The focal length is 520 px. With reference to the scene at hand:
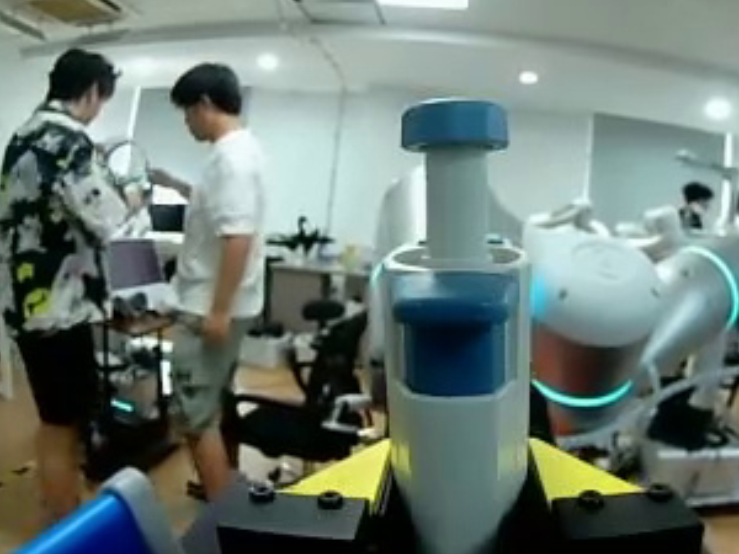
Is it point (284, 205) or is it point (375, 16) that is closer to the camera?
point (375, 16)

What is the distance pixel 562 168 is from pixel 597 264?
5.131m

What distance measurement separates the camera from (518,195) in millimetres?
5068

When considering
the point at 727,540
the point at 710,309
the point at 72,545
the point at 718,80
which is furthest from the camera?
the point at 718,80

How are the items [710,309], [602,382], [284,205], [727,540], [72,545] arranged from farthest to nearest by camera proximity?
1. [284,205]
2. [727,540]
3. [710,309]
4. [602,382]
5. [72,545]

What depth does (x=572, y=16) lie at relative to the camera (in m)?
2.975

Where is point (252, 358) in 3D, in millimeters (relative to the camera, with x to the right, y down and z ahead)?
(-878, 603, 3803)

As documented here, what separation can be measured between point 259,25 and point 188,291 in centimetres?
297.1

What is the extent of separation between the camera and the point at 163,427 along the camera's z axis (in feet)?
8.100

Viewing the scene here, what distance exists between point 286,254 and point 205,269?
118.20 inches

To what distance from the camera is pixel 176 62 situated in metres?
4.527

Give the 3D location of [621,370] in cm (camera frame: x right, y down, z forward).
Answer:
(17.9, 7.0, 34.2)

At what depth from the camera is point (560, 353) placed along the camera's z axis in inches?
13.28

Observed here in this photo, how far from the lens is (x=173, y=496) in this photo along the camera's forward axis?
75.80 inches

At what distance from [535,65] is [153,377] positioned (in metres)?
3.518

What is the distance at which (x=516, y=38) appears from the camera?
344.4cm

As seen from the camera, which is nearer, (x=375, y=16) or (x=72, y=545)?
(x=72, y=545)

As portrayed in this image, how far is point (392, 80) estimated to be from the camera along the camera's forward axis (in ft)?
15.667

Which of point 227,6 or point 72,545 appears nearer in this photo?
point 72,545

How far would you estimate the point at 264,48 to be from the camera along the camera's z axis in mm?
4032

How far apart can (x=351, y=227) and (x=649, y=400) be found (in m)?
5.015

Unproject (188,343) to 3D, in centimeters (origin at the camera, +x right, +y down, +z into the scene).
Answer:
(-57.2, 21.0, 156.8)

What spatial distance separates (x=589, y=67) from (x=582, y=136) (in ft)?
4.764
